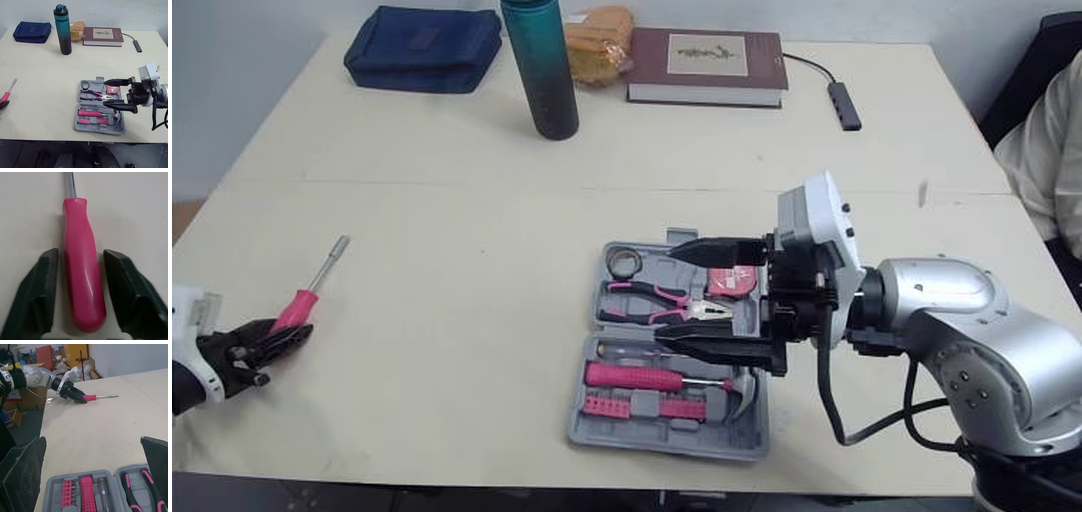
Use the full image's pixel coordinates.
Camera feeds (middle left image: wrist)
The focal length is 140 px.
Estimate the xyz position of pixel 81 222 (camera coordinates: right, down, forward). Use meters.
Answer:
(-0.002, -0.024, 0.100)

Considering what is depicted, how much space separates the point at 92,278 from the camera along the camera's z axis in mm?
80

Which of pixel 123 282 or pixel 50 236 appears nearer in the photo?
pixel 123 282

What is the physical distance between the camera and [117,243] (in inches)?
4.25

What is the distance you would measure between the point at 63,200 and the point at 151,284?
9.7 cm

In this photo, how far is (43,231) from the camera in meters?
0.105

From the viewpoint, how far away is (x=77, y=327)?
0.075 meters

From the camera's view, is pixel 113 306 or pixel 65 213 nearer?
pixel 113 306

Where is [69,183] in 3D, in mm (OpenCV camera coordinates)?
(-13, -68, 128)

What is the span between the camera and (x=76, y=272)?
0.082m

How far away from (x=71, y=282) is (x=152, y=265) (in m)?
0.062

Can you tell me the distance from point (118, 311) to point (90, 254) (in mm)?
37

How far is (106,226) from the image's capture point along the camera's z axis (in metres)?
0.114

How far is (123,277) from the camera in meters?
0.069

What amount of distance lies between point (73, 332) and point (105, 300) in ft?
0.100

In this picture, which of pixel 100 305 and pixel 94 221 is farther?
pixel 94 221

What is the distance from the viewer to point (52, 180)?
0.432 ft
